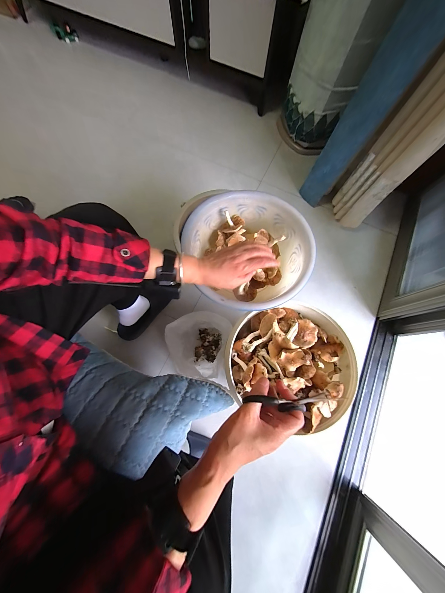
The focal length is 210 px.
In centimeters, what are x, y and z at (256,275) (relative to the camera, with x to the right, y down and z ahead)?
(8.7, -5.4, 53.6)

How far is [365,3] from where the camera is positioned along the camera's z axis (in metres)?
0.613

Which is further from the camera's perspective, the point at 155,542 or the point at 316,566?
the point at 316,566

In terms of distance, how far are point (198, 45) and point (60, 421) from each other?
186.4 cm

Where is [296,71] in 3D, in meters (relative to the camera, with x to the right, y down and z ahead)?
(0.318, -0.967, 0.907)

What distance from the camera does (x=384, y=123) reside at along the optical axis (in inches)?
26.56

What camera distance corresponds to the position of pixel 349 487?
25.87 inches

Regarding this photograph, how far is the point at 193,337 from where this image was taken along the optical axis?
79.9 cm

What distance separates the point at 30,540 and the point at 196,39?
195.7 cm

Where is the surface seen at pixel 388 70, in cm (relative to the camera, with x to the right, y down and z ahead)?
(43.0, -58.6, 54.7)

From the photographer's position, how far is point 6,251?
226 mm

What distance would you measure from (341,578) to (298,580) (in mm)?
111

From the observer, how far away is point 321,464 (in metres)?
0.678

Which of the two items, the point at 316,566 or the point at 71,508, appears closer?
the point at 71,508

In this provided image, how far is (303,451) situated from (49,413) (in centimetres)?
75.4

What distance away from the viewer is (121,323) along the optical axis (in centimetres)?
73.7

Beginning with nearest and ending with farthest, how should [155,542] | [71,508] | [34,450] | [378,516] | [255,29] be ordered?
[155,542]
[34,450]
[71,508]
[378,516]
[255,29]

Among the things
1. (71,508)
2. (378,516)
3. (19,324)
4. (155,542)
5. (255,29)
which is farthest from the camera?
(255,29)

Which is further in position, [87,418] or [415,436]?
[415,436]

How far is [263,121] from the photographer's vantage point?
1225 mm

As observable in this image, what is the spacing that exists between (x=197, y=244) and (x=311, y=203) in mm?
697

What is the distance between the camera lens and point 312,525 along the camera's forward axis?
61.6 centimetres

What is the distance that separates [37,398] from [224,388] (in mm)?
345
